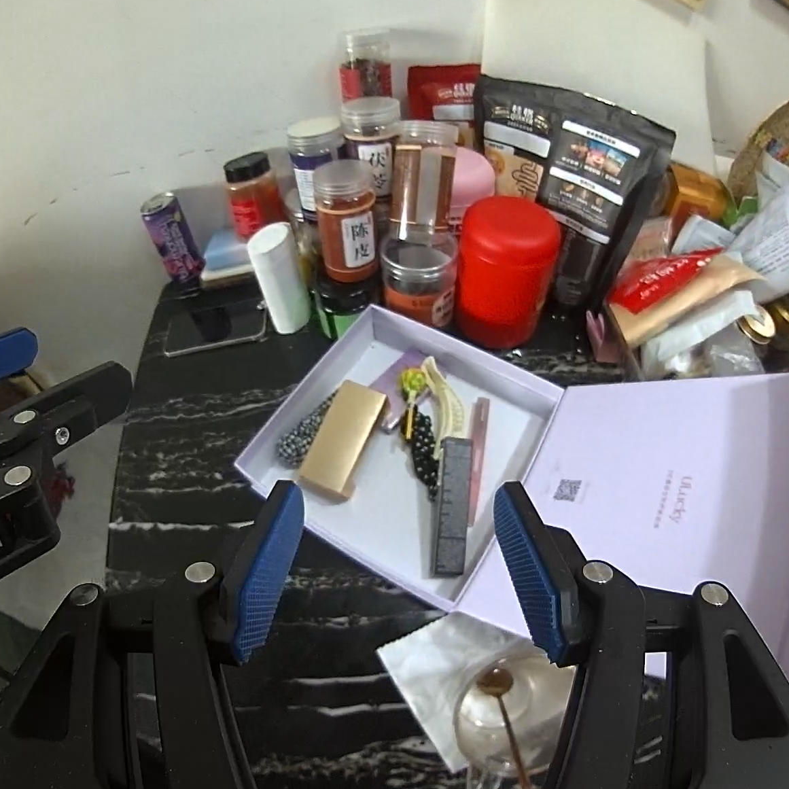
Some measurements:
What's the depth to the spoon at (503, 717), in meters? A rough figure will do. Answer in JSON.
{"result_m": 0.24}
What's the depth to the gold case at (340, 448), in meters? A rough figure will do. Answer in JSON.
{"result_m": 0.36}
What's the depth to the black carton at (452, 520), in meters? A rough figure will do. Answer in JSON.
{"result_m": 0.33}
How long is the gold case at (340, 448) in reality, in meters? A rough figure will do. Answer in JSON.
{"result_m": 0.11}
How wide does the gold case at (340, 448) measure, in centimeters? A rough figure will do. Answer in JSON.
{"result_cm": 4}
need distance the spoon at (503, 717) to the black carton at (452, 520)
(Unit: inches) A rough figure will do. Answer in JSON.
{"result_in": 7}
